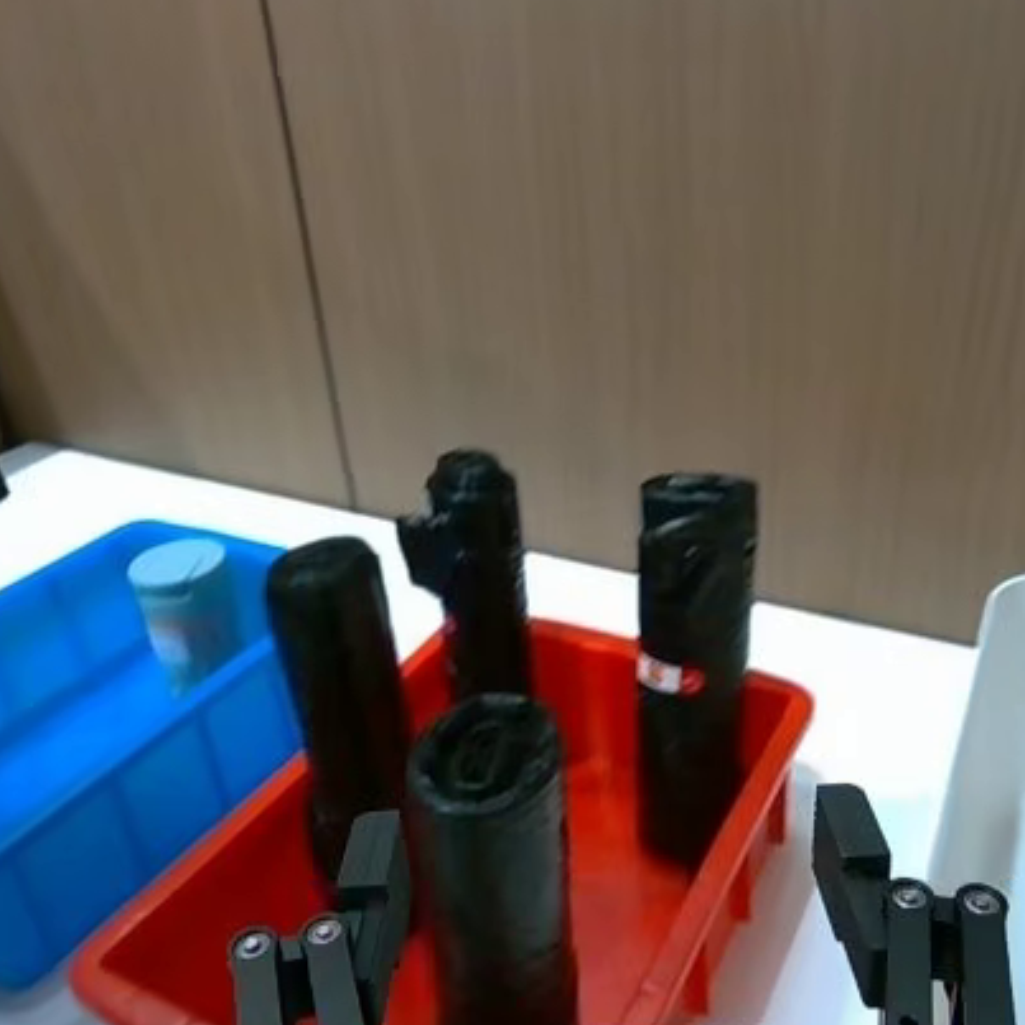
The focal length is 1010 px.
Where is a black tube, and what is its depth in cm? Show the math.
Pixel: (698, 545)
Endpoints: (640, 667), (744, 673)
Size in the image = √((744 − 640)² + (673 − 667)²) = 104 px
Real size ≈ 4.1 cm
Depth = focal length × real size / size in the image = 1010 × 4.1 / 104 = 39.8 cm
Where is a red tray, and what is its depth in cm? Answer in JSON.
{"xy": [143, 952], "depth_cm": 32.8}
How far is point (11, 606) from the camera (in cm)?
52.0
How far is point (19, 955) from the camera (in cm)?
38.0
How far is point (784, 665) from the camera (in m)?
0.559
